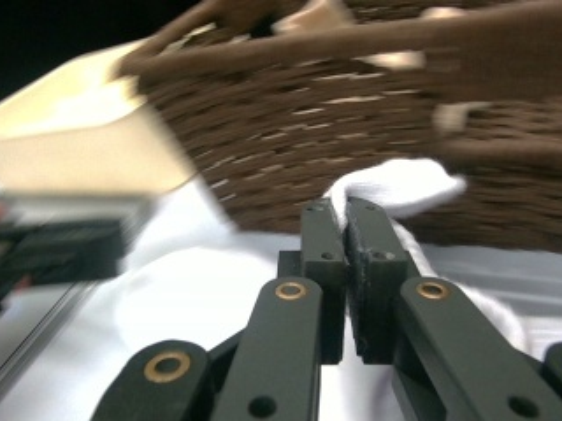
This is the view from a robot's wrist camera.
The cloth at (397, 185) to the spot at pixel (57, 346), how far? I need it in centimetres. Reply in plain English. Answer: Somewhere around 22.8 cm.
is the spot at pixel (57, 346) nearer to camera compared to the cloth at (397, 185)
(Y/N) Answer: N
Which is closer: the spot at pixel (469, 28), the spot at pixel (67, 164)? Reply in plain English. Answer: Closer: the spot at pixel (469, 28)
